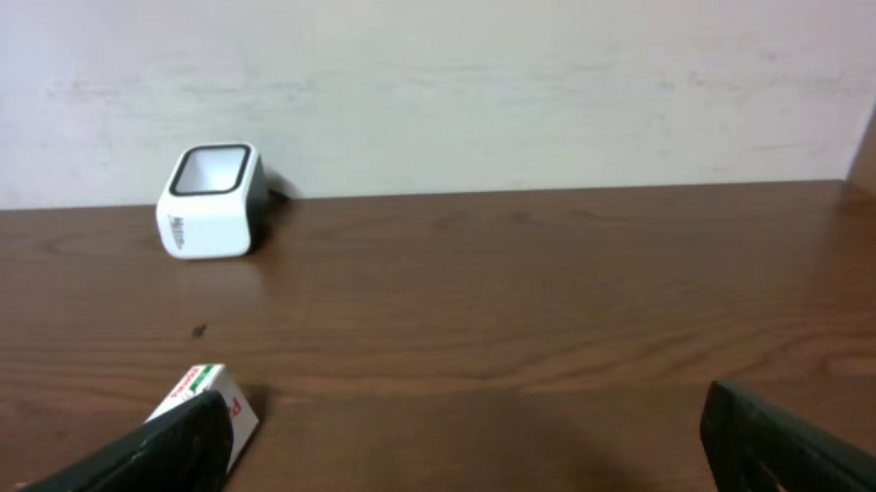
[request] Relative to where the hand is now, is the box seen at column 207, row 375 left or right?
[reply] left
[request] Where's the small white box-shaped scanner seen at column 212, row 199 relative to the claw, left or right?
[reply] left
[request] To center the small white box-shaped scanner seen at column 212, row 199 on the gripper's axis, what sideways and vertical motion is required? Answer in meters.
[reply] left by 0.245 m / down by 0.068 m
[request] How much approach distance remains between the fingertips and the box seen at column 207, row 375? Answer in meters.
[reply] 0.141 m
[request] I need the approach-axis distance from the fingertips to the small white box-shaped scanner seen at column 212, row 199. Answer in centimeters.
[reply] 36.9 cm
